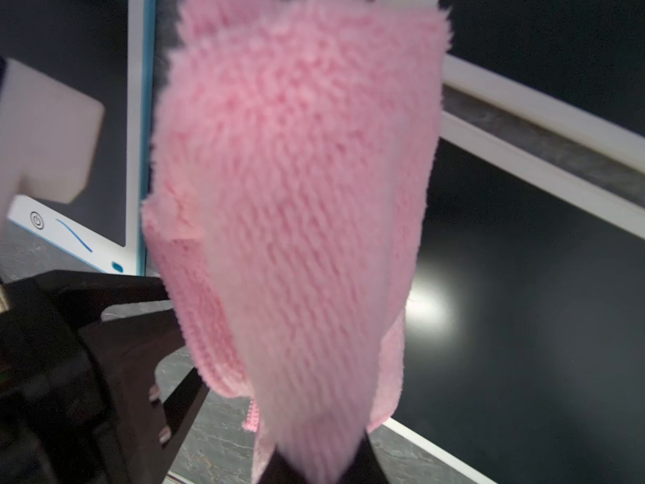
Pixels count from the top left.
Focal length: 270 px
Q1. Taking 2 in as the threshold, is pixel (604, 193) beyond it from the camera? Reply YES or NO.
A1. YES

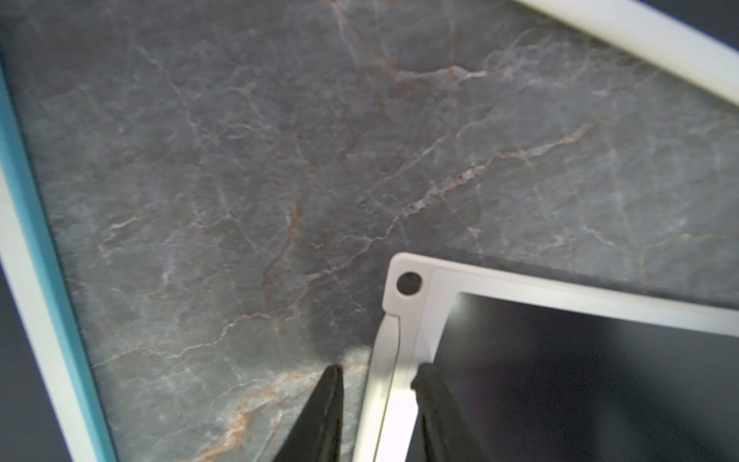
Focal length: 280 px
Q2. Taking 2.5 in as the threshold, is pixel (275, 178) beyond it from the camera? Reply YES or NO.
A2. YES

